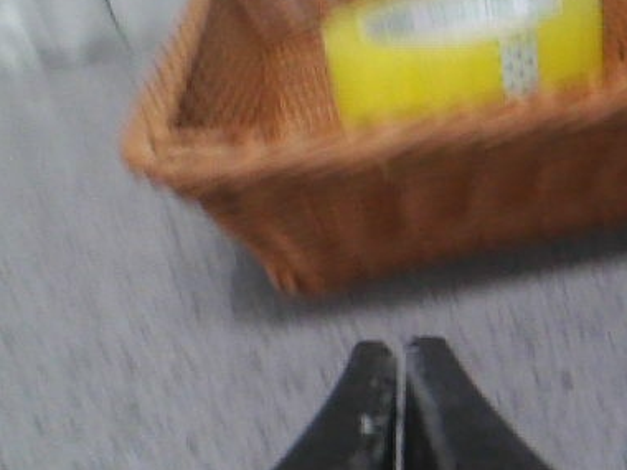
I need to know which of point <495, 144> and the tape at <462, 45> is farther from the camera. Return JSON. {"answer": "tape at <462, 45>"}
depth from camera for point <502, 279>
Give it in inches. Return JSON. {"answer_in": 10.2}
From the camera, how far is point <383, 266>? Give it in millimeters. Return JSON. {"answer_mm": 262}
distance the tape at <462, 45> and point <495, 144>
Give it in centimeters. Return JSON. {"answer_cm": 6.9}
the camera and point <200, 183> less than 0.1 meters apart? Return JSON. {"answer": false}
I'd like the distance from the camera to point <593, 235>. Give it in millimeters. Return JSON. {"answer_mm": 270}
